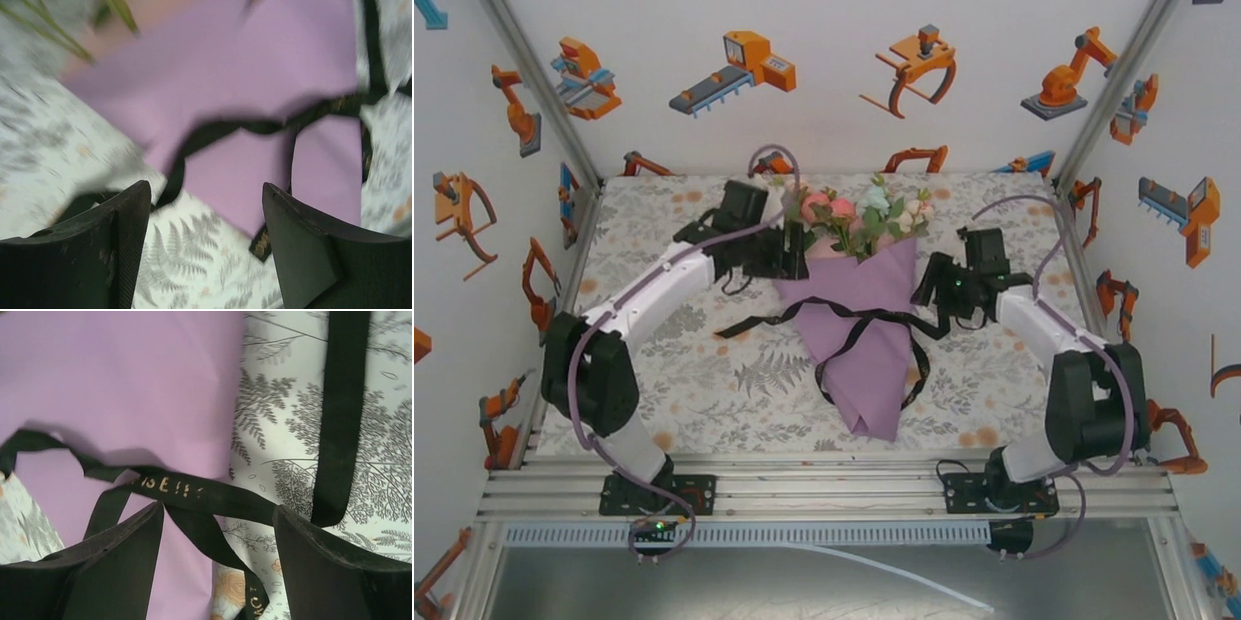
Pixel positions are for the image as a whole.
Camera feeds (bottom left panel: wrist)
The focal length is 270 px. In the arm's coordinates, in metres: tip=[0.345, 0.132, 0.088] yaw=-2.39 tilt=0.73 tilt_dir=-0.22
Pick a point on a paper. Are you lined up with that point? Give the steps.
Paper: pixel (123, 372)
Spot straight below the gripper: (261, 474)
Gap right in the image: about -0.097 m
Gap up in the image: about 0.076 m
Image right, in the arm's axes = (cos(yaw), sin(yaw)) = (cos(-2.39), sin(-2.39)) = (-0.731, -0.683)
Image up, in the arm's axes = (-sin(yaw), cos(yaw)) = (0.683, -0.731)
Move = gap right * image right + gap up * image up = -0.097 * (-0.731, -0.683) + 0.076 * (0.683, -0.731) = (0.123, 0.011) m
New position = tip + move = (0.345, 0.132) + (0.123, 0.011) = (0.468, 0.143) m
Length of the move = sqrt(0.123^2 + 0.011^2) = 0.123 m
Lined up (within 0.02 m)? 0.123 >= 0.02, so no
